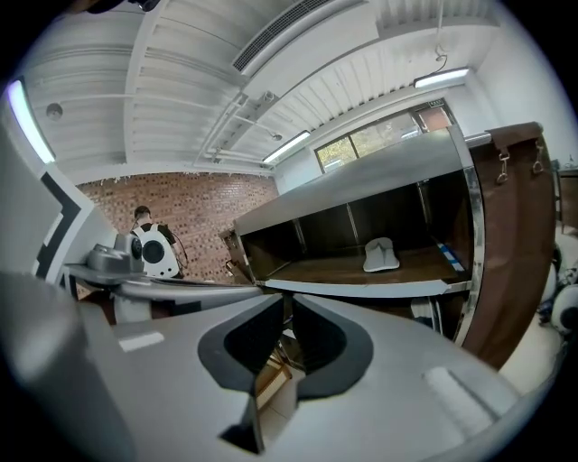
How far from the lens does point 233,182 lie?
2868 millimetres

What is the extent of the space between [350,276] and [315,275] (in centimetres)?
13.8

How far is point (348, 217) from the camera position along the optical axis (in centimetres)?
68.9

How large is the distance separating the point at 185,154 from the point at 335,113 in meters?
3.20

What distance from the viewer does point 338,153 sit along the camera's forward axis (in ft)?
9.96

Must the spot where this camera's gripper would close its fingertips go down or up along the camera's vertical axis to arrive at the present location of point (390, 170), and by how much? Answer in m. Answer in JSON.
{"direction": "up", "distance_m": 0.159}

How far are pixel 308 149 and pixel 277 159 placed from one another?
87.6 centimetres

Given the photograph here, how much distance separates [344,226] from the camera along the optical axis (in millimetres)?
711

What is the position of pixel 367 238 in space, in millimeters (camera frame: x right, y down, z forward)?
(419, 56, 646)

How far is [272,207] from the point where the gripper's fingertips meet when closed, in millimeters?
334

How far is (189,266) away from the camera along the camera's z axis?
188.5cm

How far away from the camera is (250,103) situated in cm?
164.3

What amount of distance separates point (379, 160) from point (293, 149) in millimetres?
3580

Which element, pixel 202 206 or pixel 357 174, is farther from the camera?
pixel 202 206

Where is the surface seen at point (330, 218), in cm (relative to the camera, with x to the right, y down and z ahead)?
(25.4, -5.3, 75.4)

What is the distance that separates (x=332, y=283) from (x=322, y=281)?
0.140 ft

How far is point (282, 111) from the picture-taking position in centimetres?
198.6

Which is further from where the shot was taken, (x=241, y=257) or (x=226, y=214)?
(x=226, y=214)

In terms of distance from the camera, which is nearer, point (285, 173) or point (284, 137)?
point (284, 137)

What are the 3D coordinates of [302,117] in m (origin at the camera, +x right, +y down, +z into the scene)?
(0.337, -2.243, 2.313)

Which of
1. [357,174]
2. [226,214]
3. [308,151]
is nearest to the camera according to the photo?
[357,174]

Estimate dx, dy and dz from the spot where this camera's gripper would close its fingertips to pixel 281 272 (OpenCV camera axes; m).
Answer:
(-0.018, 0.168, 0.555)

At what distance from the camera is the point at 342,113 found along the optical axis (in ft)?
7.77

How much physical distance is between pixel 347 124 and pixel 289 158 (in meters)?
1.74

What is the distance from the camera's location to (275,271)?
70.1 cm

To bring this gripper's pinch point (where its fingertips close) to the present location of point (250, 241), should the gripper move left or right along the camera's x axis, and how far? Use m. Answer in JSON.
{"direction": "left", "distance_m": 0.163}

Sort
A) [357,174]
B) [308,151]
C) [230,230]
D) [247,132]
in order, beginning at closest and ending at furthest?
[357,174] < [230,230] < [247,132] < [308,151]
